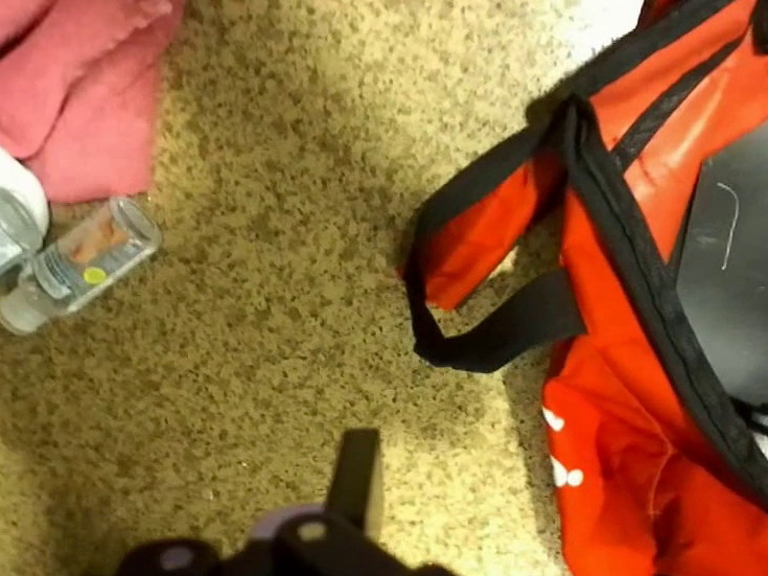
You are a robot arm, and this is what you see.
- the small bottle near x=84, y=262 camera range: 40.5 centimeters.
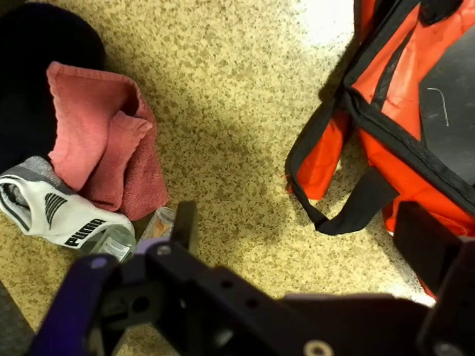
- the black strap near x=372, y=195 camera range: 33.2 centimeters.
